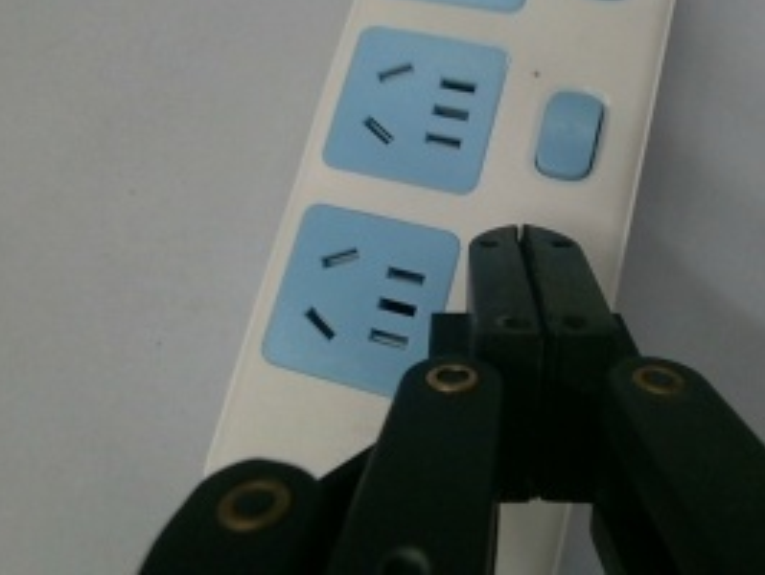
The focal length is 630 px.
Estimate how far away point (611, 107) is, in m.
0.126
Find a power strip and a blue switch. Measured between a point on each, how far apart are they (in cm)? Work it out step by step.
Power strip: pixel (487, 113), depth ≈ 12.9 cm
Blue switch: pixel (573, 107), depth ≈ 12.6 cm
Difference across the image ≈ 1.7 cm
Depth difference = 12.9 - 12.6 = 0.3 cm
Total distance = √(difference across the image² + depth difference²) = √(1.7² + 0.3²) = 1.7 cm
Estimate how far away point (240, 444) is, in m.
0.121
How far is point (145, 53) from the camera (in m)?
0.181
